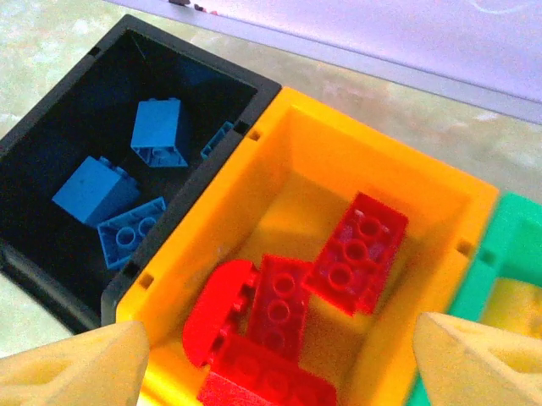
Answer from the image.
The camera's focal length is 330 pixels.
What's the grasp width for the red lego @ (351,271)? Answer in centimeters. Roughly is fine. About 4 centimeters across.
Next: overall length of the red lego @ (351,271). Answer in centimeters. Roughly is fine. I'd guess 6 centimeters.
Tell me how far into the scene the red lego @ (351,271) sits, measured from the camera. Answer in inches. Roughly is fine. Roughly 7 inches.
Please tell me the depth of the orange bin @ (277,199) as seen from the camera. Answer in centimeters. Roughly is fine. Depth: 24 centimeters.
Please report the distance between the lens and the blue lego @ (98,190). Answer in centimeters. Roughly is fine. It's roughly 22 centimeters from the lens.
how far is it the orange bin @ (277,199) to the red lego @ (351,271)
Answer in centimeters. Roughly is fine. It comes to 8 centimeters.
